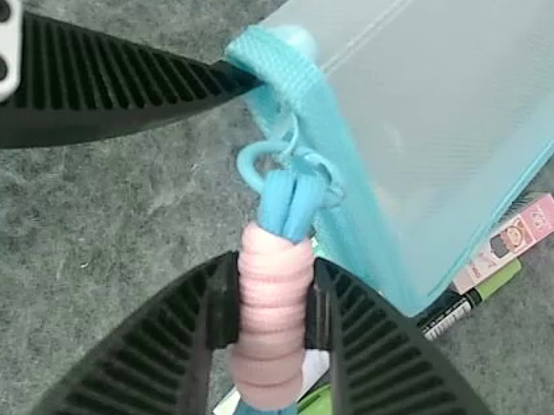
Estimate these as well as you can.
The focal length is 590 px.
1. Which is closer: the spot at (x=447, y=293), the spot at (x=214, y=311)?
The spot at (x=214, y=311) is closer.
2. depth of the spot at (x=48, y=106)
(Unit: cm)
The depth is 12.2 cm.
3. Could you tell me how far apart the spot at (x=214, y=311) and the spot at (x=447, y=293) really are? (Unit: cm)
Around 16.9 cm.
4. How far away does the spot at (x=20, y=158) sit from the point where this was shot? (Unit: cm)
24.9 cm or so.
5. What's the as-the-crow-flies distance from the spot at (x=20, y=158) to the spot at (x=152, y=398)? (Unit: cm)
Approximately 18.5 cm.
6. Say the depth of the spot at (x=471, y=252). (Unit: cm)
Depth: 25.5 cm.
7. The spot at (x=48, y=106) from the spot at (x=449, y=233), distance? (Unit: cm)
That's roughly 17.9 cm.
